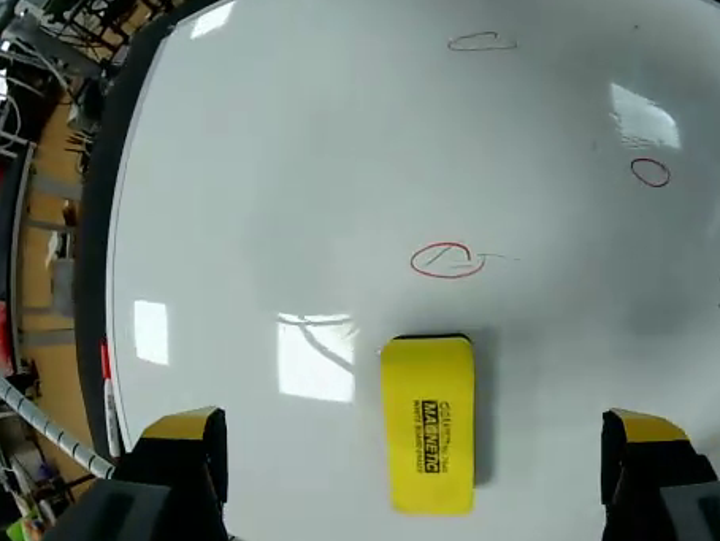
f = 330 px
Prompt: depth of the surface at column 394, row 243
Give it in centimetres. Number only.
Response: 20

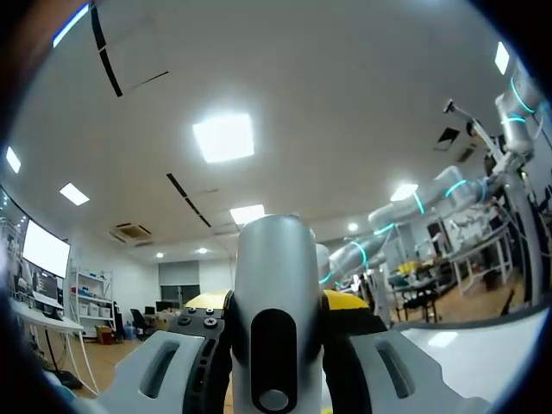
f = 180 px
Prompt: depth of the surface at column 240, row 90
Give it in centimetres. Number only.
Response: 137

